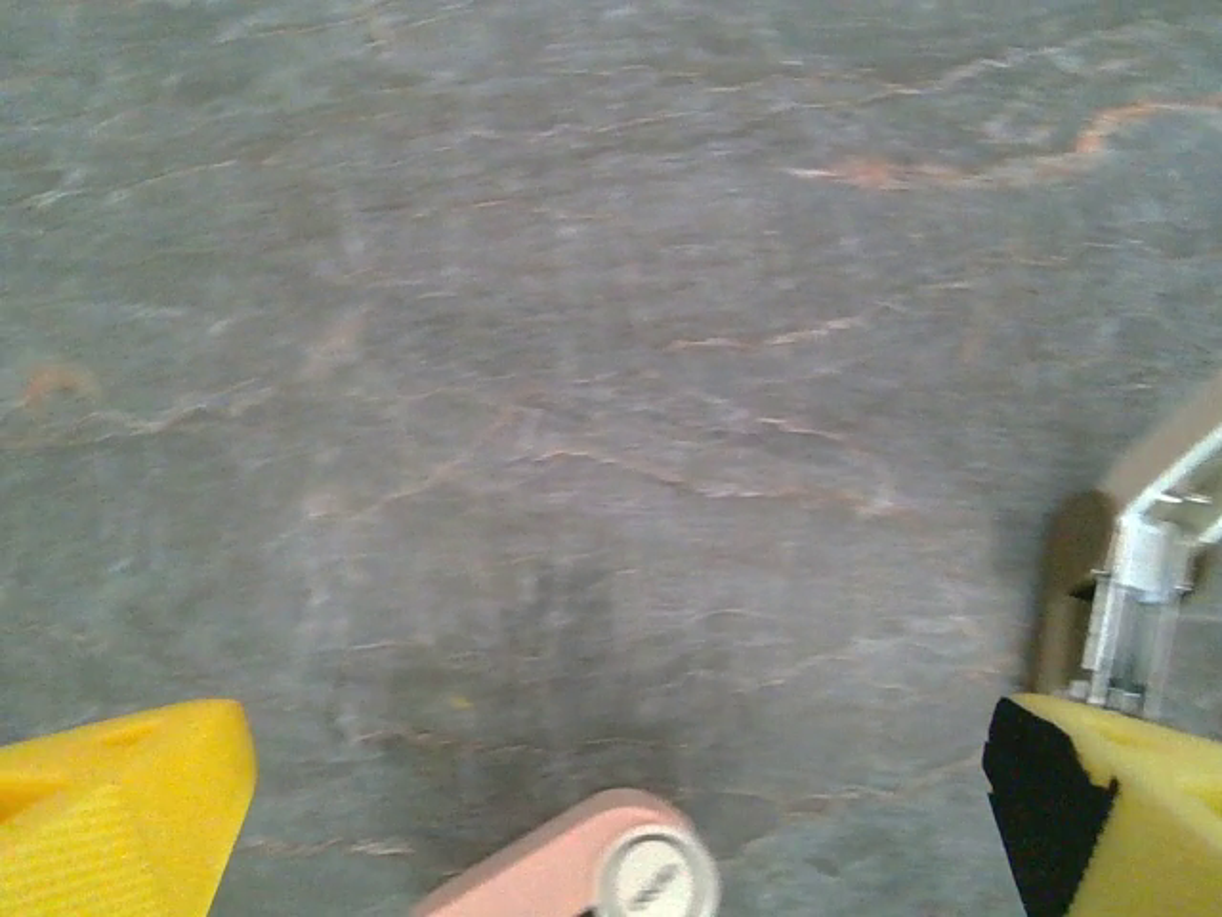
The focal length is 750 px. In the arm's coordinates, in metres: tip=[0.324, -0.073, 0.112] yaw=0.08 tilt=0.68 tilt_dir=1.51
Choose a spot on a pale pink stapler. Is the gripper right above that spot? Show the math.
Pale pink stapler: pixel (621, 854)
Going straight down, the gripper lands at: (572, 683)
Gap right in the image ≈ 0.009 m
Gap up in the image ≈ -0.035 m
Image right, in the arm's axes = (cos(yaw), sin(yaw)) = (cos(0.08), sin(0.08)) = (0.997, 0.080)
Image up, in the arm's axes = (-sin(yaw), cos(yaw)) = (-0.080, 0.997)
Move = gap right × image right + gap up × image up = 0.009 × (0.997, 0.080) + (-0.035) × (-0.080, 0.997) = (0.012, -0.034) m
New position = tip + move = (0.324, -0.073) + (0.012, -0.034) = (0.336, -0.107) m
Length of the move = √(0.012² + (-0.034)²) = 0.036 m
Lined up (within 0.02 m)? 0.036 ≥ 0.02, so no
